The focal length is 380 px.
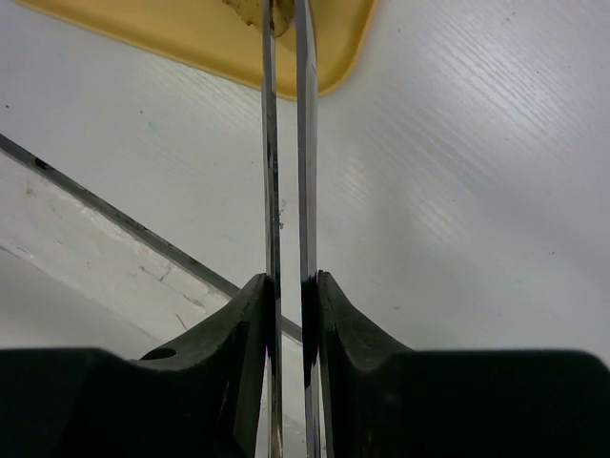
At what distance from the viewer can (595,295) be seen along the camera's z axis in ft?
0.862

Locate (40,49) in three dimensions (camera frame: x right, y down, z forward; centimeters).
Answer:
(-16.3, -11.2, 22.8)

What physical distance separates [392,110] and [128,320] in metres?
0.278

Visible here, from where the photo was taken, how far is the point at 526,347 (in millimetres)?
292

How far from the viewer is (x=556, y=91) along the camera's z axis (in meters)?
0.205

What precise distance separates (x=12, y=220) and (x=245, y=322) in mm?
292

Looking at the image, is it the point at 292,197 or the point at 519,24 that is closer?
the point at 519,24

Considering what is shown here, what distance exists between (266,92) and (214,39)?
4.1 cm

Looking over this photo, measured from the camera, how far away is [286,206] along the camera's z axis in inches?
10.17

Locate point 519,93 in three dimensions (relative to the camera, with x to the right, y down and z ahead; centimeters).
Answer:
(11.9, -7.7, 20.8)

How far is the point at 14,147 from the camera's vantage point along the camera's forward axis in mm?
263

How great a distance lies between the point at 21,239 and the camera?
0.298 metres

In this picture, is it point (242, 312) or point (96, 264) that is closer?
point (242, 312)

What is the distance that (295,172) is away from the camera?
24.5cm

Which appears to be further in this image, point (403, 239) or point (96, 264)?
point (96, 264)

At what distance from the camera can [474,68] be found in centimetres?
20.5

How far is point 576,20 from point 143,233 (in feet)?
0.975
